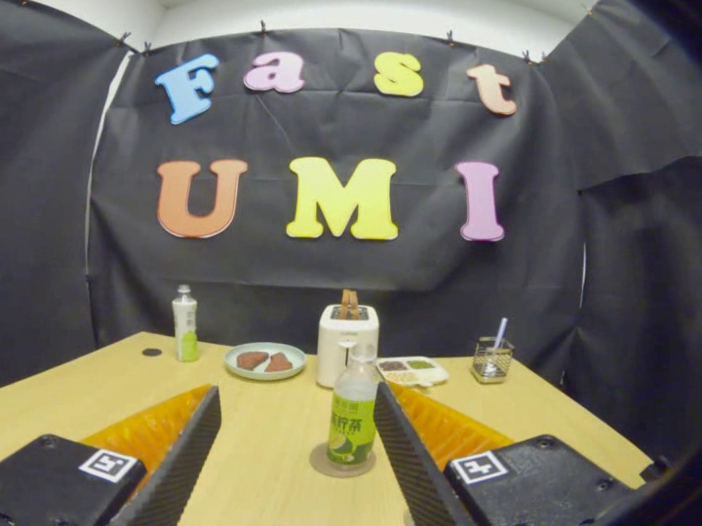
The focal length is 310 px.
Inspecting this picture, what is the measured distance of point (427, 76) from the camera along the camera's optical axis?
94.7cm

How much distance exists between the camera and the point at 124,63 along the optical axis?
759 mm

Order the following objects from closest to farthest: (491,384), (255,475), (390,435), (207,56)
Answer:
(390,435) < (255,475) < (491,384) < (207,56)

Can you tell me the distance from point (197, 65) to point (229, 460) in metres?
1.388

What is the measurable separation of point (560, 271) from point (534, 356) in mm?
363

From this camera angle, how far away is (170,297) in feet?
2.796

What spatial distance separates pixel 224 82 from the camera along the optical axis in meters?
0.904

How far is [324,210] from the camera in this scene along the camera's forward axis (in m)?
0.951

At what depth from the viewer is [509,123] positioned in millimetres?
949

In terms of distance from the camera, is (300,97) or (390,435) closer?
(390,435)

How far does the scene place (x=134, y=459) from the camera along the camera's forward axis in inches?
2.27

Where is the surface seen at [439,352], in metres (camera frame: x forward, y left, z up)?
(0.951, -0.293, -0.325)

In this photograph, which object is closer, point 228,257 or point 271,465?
point 271,465

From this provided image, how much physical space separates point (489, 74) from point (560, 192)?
587 millimetres

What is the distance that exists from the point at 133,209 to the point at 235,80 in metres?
0.657

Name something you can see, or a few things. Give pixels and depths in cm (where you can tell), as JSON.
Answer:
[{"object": "toaster", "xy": [346, 342]}, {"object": "coaster", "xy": [328, 469], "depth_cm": 32.7}, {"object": "plate", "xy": [264, 361], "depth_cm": 69.6}, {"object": "bottle", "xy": [352, 415], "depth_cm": 32.2}, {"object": "wire basket", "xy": [491, 361]}, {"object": "counter", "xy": [276, 512]}]

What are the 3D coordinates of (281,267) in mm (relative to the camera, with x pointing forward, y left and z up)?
(921, 206, -15)

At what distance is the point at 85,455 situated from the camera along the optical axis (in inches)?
1.88
